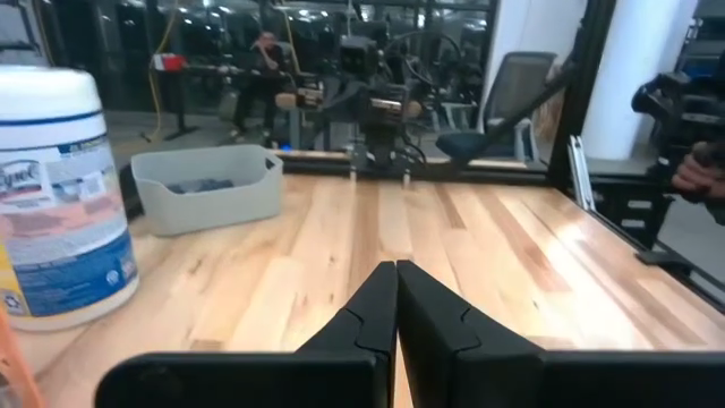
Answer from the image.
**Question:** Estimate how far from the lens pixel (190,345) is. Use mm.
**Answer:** Close to 313 millimetres.

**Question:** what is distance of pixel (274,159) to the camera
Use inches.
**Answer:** About 22.6 inches from the camera.

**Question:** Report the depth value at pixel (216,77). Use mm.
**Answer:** Roughly 3860 millimetres.

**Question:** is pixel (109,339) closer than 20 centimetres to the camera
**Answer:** no

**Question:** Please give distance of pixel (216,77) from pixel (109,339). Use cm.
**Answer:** Estimated: 407.6 centimetres.

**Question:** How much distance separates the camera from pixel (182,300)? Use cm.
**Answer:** Pixel (182,300) sits about 36.6 centimetres away.

